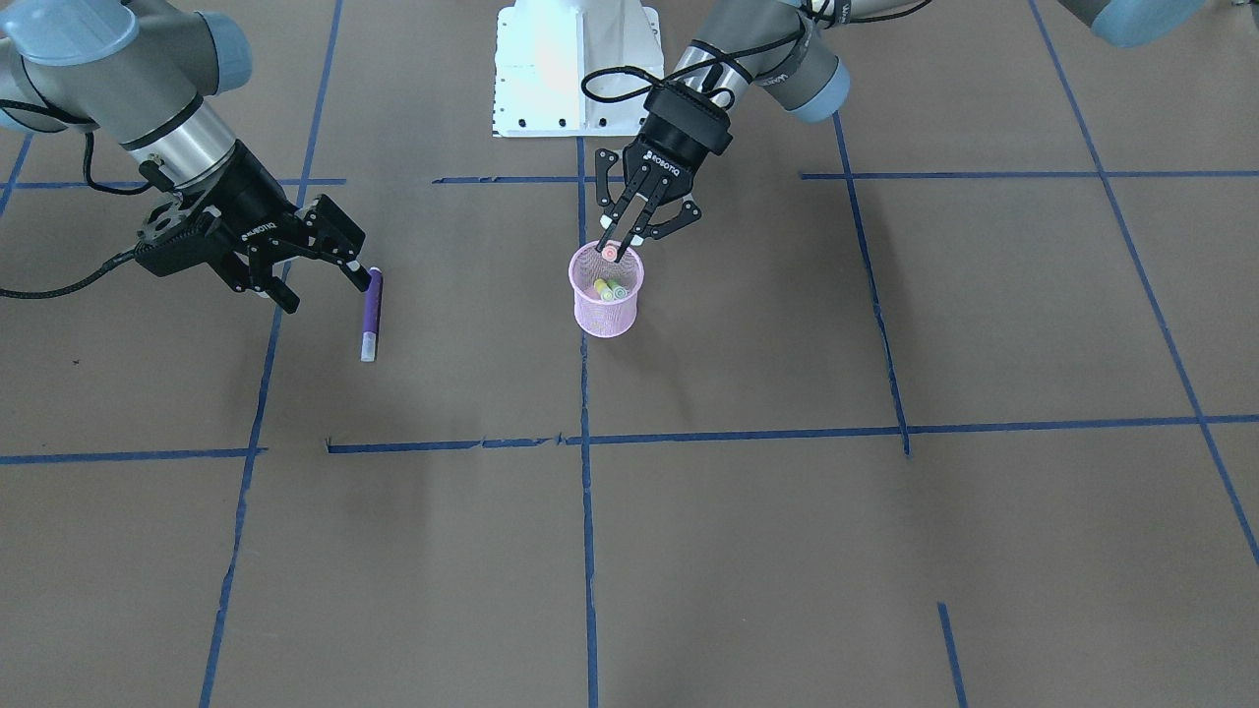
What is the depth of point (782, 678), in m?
0.732
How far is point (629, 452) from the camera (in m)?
0.828
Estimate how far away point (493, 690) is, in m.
0.720
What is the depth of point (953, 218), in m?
1.000
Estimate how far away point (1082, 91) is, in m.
1.122
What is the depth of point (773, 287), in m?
0.933
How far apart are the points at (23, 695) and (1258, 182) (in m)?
1.755
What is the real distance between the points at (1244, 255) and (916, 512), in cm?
67.9
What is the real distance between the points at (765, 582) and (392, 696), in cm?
42.0
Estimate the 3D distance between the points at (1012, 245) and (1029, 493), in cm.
36.7
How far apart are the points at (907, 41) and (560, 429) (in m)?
0.879
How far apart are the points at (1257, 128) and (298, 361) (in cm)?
150.5
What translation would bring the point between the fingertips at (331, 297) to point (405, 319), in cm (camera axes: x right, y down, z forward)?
2.0, 1.2, 17.4
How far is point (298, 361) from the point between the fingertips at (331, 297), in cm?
19.3
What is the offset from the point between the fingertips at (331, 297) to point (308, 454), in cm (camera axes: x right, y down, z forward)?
-7.2, 17.9, 9.8
